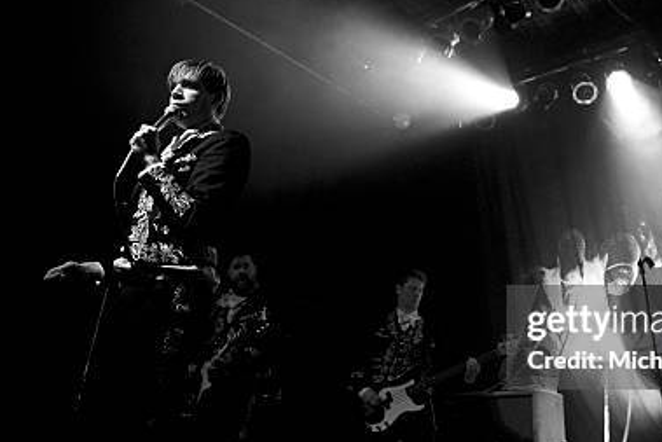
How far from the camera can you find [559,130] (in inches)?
269

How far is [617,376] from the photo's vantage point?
215 inches

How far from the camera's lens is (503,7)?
5711mm

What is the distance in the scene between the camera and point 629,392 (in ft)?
17.8

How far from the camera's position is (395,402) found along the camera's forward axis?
5612 mm

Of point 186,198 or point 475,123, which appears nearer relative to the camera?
point 186,198

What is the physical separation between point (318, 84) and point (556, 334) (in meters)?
4.01

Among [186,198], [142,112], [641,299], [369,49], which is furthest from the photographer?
[369,49]

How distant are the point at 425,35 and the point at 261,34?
1.86 metres

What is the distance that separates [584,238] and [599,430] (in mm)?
2125

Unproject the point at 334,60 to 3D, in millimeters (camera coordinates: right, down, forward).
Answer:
(57, -1893, 6610)

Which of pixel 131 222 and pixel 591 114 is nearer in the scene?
pixel 131 222

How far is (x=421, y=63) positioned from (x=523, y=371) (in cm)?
382

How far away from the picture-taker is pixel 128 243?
2372mm

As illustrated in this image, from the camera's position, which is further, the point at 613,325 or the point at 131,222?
the point at 613,325

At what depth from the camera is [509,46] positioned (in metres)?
6.99

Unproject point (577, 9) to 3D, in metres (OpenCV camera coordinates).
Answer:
(3.07, -2.65, 6.59)

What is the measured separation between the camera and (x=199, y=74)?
2753 mm

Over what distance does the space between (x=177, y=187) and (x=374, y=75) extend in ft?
16.8

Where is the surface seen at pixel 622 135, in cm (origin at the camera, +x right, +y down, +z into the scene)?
(355, -105, 637)

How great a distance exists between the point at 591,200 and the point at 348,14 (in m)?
3.61

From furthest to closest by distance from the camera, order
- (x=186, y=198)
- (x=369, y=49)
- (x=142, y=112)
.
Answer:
(x=369, y=49) > (x=142, y=112) > (x=186, y=198)

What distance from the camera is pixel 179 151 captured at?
2538 millimetres
